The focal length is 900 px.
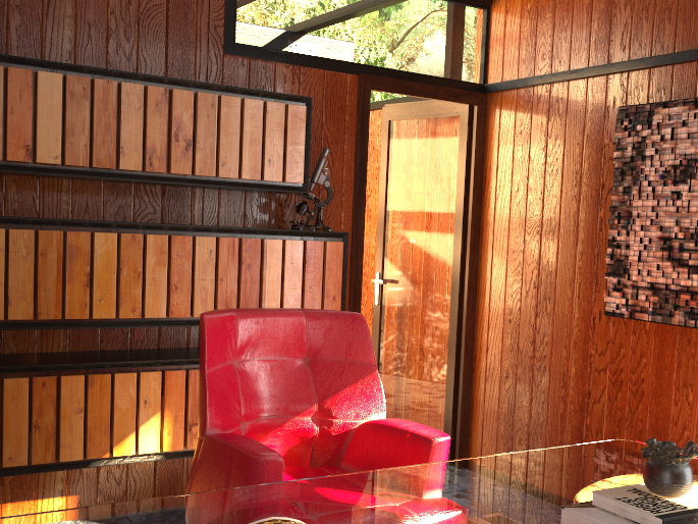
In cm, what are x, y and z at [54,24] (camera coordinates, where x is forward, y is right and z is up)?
(352, -110, 88)

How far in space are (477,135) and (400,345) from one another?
1227 mm

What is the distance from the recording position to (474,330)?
15.0ft

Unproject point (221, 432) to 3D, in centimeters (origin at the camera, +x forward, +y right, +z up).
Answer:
(258, -36, -49)

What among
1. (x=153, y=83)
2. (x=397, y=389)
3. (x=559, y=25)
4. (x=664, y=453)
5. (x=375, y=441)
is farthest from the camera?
(x=397, y=389)

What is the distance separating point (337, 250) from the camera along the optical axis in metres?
3.81

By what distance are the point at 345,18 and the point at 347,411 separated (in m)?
2.06

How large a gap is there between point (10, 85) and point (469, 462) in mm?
2003

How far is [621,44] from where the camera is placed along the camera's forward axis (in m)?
3.77

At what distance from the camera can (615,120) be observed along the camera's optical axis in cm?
378

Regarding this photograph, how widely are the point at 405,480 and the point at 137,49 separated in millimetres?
2277

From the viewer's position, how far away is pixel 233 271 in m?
3.58

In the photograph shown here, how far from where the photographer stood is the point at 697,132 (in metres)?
3.33

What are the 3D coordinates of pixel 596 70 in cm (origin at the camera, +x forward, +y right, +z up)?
(387, 107, 82)

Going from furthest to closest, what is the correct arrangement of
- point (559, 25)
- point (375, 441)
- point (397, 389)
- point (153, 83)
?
point (397, 389)
point (559, 25)
point (153, 83)
point (375, 441)

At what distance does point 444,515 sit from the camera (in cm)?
186

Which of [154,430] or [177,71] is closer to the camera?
[154,430]

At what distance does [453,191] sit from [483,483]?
8.90ft

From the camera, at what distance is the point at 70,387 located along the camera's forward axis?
330 centimetres

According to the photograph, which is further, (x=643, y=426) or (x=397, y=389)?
(x=397, y=389)

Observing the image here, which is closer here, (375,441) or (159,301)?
(375,441)

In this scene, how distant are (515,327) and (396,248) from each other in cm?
95

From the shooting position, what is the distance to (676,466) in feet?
5.86
